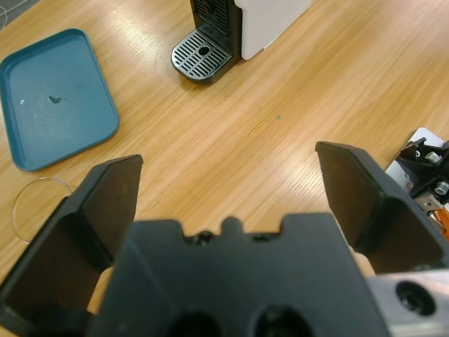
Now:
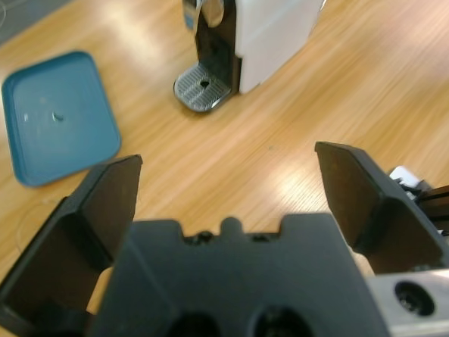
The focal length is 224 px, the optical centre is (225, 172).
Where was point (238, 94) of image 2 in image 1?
[241, 60]
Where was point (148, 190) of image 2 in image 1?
[149, 168]
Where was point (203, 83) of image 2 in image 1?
[202, 50]
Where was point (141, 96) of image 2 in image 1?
[138, 72]
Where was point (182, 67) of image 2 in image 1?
[179, 38]
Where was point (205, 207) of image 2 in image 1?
[211, 182]
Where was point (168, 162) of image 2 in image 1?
[169, 138]
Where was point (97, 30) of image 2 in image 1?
[89, 9]
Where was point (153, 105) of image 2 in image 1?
[150, 80]
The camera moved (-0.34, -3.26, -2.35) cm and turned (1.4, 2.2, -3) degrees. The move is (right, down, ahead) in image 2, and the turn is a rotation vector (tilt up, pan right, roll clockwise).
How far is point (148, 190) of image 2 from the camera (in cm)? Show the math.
Same point in image 1: (149, 168)
Lens distortion: small
Corrected for the turn = (149, 168) rotated by (-1.4, -2.2, 3) degrees = (139, 169)
Shift in y = 169 - 190 = -21 px
Pixels from centre = 169 - 172 = -3 px
Depth = (focal length * move down - pixels from centre * move ahead) / shift = (224 * (-3.26) - (-3) * (-2.35)) / (-21) = (-730.24 - 7.05) / (-21) = -737.29 / (-21) = 35.1 cm
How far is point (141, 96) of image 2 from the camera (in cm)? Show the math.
Same point in image 1: (138, 72)
Lens distortion: small
Corrected for the turn = (138, 72) rotated by (-1.4, -2.2, 3) degrees = (134, 72)
Shift in y = 72 - 96 = -24 px
Pixels from centre = 72 - 172 = -100 px
Depth = (focal length * move down - pixels from centre * move ahead) / shift = (224 * (-3.26) - (-100) * (-2.35)) / (-24) = (-730.24 - 235) / (-24) = -965.24 / (-24) = 40.2 cm
